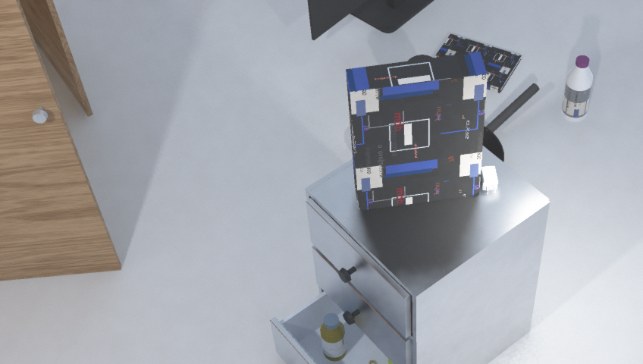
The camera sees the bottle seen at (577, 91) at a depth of 235 centimetres.
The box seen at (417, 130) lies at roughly 163 centimetres from the camera.
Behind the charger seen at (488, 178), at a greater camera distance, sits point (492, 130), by 62 centimetres.
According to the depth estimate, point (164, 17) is 279 centimetres from the camera.
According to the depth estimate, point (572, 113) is 241 centimetres from the camera.
